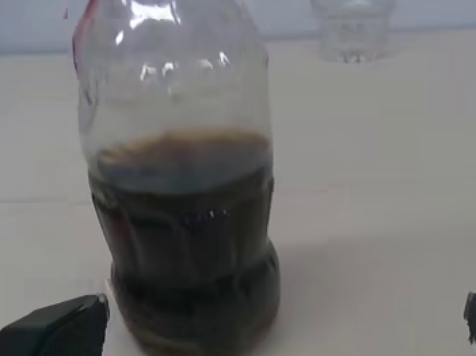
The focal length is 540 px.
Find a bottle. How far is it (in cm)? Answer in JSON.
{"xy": [170, 57], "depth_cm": 15.8}
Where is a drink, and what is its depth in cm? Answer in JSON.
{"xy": [182, 196], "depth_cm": 16.7}
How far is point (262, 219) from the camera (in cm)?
18.7
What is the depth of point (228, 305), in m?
0.188
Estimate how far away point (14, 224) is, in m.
0.291
